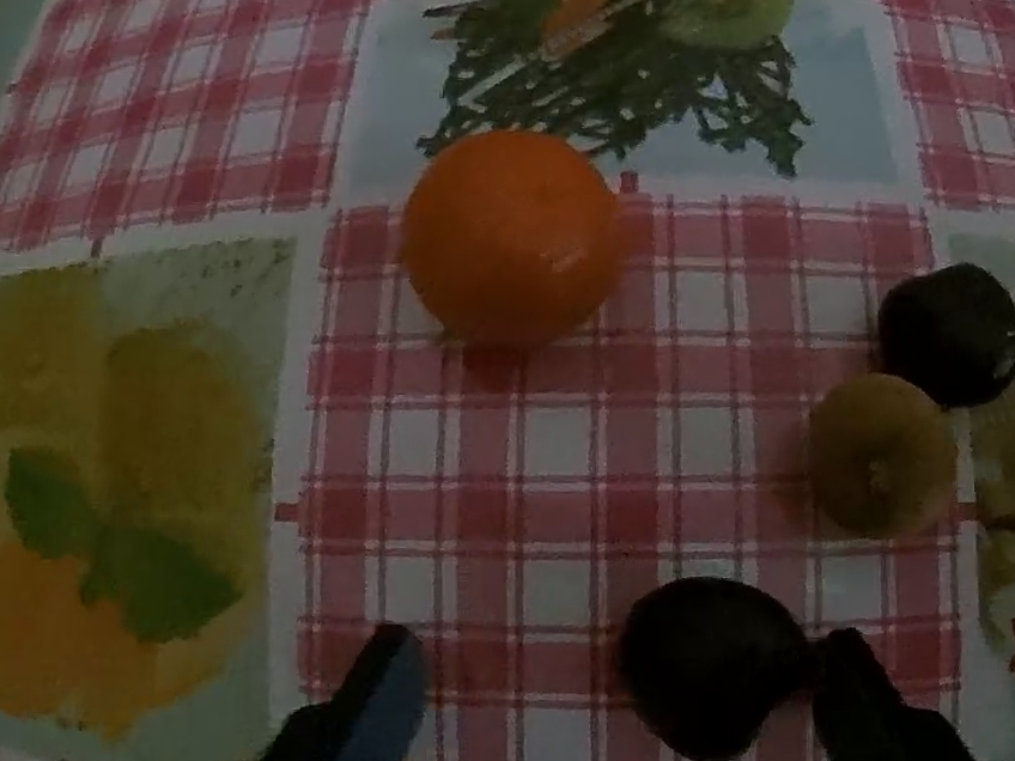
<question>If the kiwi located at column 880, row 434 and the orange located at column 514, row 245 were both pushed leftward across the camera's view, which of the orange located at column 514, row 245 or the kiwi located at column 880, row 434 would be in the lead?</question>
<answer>The orange</answer>
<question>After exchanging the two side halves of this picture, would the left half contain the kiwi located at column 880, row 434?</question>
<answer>Yes</answer>
